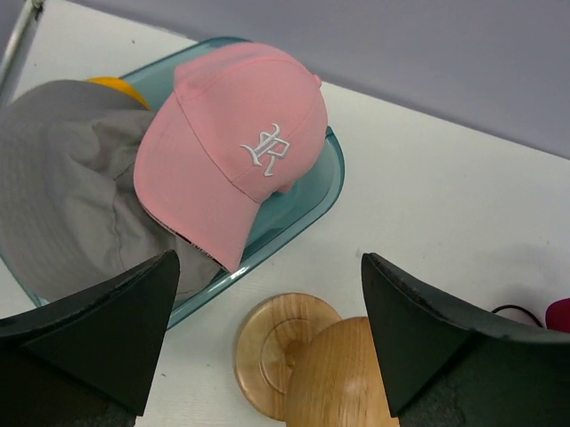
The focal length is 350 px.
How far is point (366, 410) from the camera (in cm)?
23.4
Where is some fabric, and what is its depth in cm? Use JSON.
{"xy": [76, 227], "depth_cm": 26.4}
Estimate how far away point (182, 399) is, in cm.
41.2
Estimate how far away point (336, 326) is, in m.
0.262
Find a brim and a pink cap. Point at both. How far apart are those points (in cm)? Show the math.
Brim: at (183, 190), depth: about 29.9 cm
Pink cap: at (238, 132), depth: about 32.0 cm
Difference across the image: about 7.0 cm
Depth difference = 32.0 - 29.9 = 2.1 cm
Total distance = sqrt(difference across the image^2 + depth difference^2) = sqrt(7.0^2 + 2.1^2) = 7.3 cm
